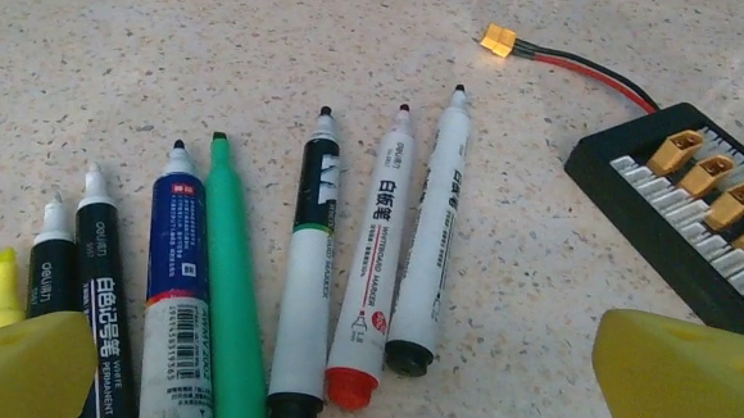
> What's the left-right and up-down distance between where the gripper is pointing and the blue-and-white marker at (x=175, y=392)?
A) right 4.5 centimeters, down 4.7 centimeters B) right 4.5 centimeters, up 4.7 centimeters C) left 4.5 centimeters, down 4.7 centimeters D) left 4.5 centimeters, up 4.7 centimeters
C
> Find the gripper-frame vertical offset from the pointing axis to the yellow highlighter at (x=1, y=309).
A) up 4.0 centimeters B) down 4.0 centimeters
B
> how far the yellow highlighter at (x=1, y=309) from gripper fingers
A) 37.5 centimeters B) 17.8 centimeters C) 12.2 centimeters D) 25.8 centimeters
C
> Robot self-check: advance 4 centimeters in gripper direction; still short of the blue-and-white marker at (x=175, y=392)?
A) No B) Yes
A
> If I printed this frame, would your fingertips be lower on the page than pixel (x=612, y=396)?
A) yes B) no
B
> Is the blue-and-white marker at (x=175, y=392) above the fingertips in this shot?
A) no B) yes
A
